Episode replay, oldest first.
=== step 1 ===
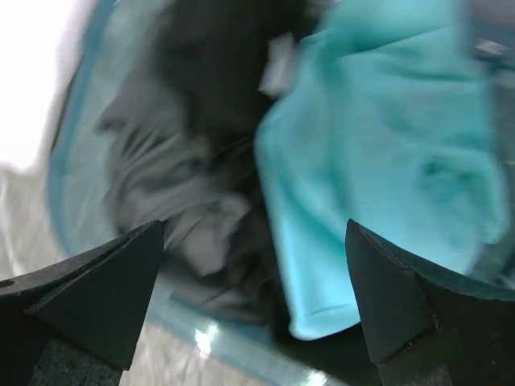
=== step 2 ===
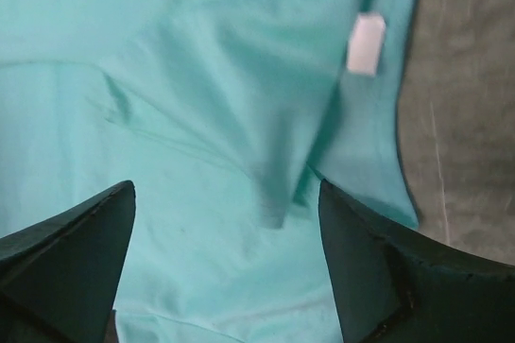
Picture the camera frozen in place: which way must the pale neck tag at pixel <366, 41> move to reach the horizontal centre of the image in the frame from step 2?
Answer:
left
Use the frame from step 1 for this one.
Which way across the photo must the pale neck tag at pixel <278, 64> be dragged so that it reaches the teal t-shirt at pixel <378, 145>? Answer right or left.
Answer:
right
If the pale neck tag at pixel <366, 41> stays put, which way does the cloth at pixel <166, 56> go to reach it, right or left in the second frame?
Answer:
right
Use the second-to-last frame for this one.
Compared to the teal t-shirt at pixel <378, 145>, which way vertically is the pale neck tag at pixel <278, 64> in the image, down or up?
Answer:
up
